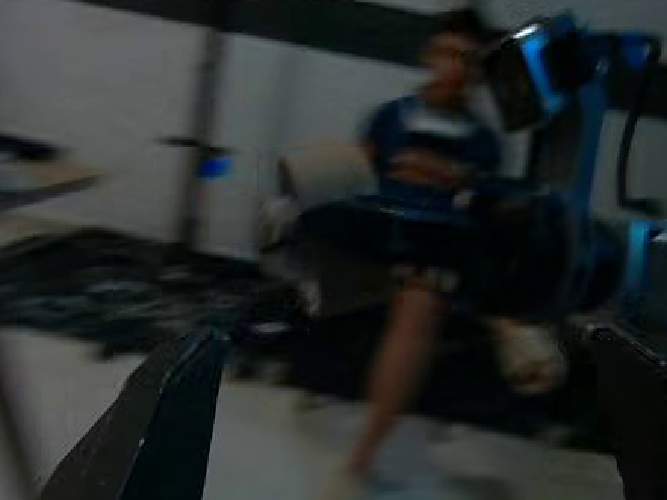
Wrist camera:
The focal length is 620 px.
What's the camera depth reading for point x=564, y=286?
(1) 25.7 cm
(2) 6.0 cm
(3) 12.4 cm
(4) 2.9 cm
(1)
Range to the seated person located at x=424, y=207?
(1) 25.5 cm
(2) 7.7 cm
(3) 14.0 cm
(1)
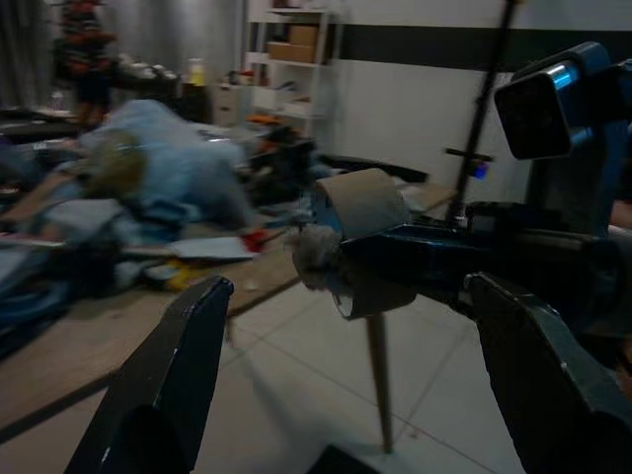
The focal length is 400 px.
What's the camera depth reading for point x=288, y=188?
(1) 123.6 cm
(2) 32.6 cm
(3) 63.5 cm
(3)
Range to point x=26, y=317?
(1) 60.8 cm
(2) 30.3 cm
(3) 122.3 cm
(2)
